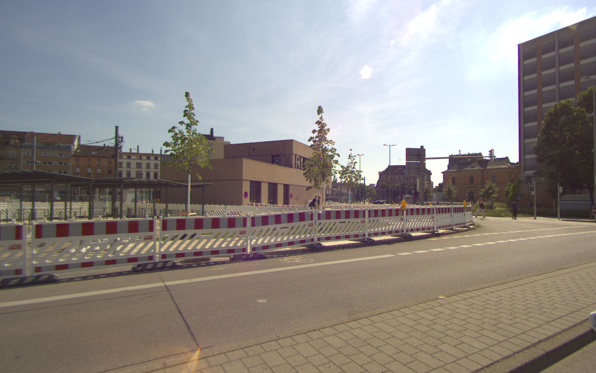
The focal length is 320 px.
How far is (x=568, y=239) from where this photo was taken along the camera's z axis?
414 inches

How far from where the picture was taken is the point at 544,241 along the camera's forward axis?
10.2 metres

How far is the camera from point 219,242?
979cm

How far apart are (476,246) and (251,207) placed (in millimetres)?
15447

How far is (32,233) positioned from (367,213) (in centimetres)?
874

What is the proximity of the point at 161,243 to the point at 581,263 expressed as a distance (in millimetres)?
10495

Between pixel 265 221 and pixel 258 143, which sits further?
pixel 258 143

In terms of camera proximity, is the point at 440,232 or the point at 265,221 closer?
the point at 265,221

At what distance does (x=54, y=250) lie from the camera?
846cm

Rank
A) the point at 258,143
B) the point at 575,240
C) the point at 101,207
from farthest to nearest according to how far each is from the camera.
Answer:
the point at 258,143
the point at 101,207
the point at 575,240

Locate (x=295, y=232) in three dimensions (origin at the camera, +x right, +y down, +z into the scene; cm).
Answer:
(-11, 182, 1290)

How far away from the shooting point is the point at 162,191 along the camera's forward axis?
28.8 meters

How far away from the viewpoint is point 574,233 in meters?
12.4

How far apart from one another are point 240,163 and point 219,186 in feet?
8.92

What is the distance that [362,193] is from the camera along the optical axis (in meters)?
78.0

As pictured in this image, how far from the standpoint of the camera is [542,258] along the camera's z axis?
7.19 meters

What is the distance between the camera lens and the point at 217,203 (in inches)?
864

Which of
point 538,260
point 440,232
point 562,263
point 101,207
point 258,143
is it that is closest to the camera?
point 562,263

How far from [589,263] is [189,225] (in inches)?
326

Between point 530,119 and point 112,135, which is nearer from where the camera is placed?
point 112,135

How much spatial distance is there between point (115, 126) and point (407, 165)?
24930 mm

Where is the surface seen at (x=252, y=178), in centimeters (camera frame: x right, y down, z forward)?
(-395, -65, 2711)

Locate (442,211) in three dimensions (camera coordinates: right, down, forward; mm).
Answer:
(6491, 1087, 14111)
